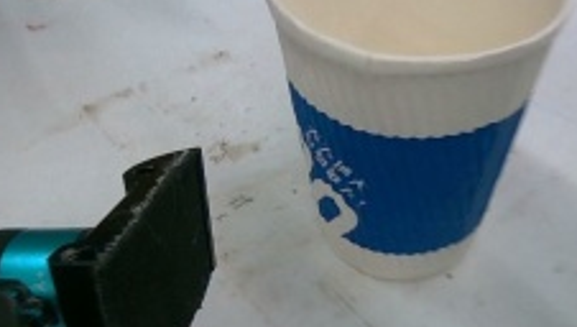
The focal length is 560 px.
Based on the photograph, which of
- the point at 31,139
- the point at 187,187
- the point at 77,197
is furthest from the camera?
the point at 31,139

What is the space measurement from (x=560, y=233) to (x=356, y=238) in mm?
79

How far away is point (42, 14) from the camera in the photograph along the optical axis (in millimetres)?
347

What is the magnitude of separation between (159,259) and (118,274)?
0.013 m

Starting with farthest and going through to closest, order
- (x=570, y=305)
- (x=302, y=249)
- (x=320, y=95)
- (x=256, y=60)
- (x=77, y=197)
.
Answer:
(x=256, y=60), (x=77, y=197), (x=302, y=249), (x=570, y=305), (x=320, y=95)

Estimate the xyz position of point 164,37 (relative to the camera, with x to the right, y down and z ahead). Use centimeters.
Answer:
(-6.4, -6.7, 31.5)

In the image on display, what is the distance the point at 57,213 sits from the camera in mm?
220

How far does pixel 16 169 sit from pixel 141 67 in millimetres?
81

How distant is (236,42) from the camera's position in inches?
12.07

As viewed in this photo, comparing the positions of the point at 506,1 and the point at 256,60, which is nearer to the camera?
the point at 506,1

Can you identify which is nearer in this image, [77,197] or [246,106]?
[77,197]

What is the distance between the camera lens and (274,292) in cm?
18.2

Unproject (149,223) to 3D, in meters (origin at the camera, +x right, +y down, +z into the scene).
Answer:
(-0.020, 0.009, 0.086)

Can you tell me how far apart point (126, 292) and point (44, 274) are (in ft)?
0.048

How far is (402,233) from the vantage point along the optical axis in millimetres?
160

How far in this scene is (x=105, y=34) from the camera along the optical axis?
322 mm

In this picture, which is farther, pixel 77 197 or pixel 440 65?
pixel 77 197

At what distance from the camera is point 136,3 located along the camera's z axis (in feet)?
1.143

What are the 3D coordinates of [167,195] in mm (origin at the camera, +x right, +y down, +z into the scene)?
(-19, 5, 93)

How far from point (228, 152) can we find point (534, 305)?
0.135 m

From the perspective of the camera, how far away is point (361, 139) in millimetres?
136

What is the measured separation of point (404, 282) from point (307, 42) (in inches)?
3.62

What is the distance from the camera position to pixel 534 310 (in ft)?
0.544
